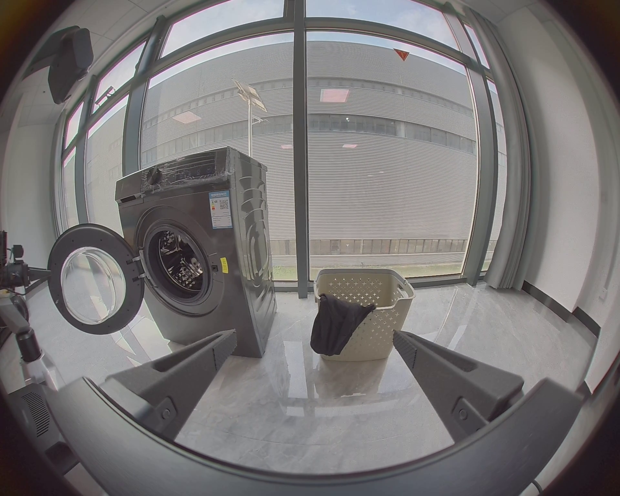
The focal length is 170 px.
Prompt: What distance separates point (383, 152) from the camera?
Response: 94.0cm.

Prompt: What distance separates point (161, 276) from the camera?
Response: 57.8cm.

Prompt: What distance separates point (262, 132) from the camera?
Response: 90.4cm.

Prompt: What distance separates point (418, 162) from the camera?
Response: 95.2cm.

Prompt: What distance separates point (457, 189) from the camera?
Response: 100.1cm.

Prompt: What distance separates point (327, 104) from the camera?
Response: 83.4cm.

